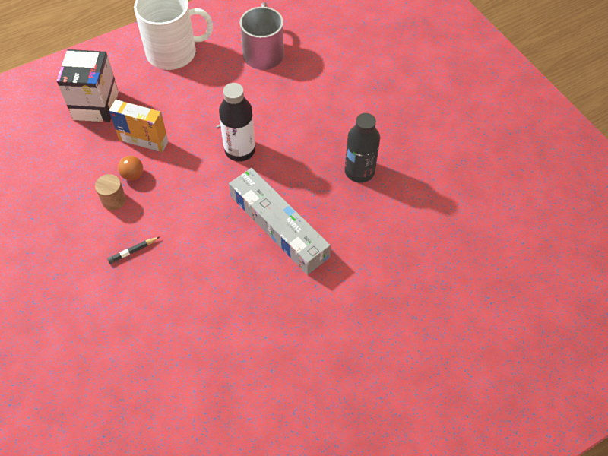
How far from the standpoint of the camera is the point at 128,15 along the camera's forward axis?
236.0 cm

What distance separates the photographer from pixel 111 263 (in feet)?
3.567

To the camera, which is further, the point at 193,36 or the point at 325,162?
the point at 193,36

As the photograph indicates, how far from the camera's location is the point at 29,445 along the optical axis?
95.2 centimetres

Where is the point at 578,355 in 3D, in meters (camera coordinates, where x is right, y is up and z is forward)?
(0.388, -0.180, 1.022)

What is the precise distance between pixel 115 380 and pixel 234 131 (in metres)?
0.411

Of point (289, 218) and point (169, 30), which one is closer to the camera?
point (289, 218)

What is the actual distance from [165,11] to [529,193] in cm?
70.6

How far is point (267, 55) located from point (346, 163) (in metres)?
0.266

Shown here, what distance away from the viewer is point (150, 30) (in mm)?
1220

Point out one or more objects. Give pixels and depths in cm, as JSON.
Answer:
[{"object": "mug", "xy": [264, 46], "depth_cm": 124.9}]

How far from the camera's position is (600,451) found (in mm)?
1649

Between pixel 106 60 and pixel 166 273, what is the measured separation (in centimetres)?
37.8

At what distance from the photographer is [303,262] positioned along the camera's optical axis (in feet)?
3.489

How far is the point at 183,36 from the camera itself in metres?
1.247

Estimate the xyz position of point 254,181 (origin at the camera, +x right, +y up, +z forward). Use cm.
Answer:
(-7.6, 7.3, 112.4)

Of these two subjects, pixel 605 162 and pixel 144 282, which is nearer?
pixel 144 282

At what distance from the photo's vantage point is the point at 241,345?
3.368 feet
